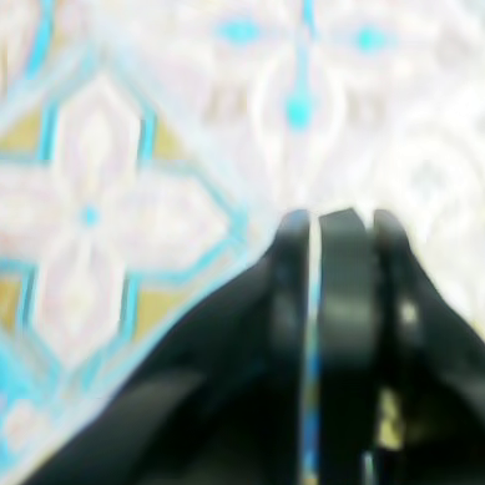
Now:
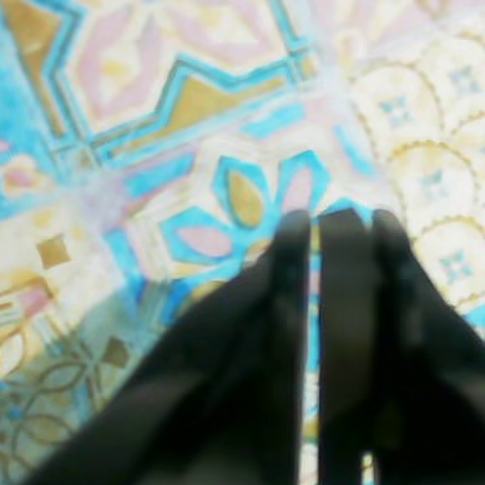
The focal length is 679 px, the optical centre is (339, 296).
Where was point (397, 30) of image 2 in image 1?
[337, 158]
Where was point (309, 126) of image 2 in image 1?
hidden
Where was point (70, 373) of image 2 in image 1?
out of view
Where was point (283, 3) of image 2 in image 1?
[215, 179]
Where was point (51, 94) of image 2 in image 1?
[32, 342]
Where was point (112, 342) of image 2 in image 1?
out of view
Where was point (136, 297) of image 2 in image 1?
out of view
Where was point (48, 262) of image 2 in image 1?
out of view
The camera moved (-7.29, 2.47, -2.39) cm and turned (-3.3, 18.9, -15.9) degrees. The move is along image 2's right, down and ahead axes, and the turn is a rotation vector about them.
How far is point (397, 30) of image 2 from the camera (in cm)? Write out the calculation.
Match in image 1: (337, 158)
Lens distortion: small
Corrected for the turn = (337, 158) rotated by (3.3, -18.9, 15.9) degrees = (153, 82)
Shift in x = 153 - 397 = -244 px
Pixels from centre = 153 - 339 = -186 px
Depth = (focal length × move right - pixels from centre × move ahead) / shift = (679 × (-7.29) - (-186) × (-2.39)) / (-244) = (-4949.91 - 444.54) / (-244) = -5394.45 / (-244) = 22.1 cm
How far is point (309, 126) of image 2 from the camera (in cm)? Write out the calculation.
Match in image 1: hidden, so can't triangulate
Estimated depth ≈ 21.2 cm
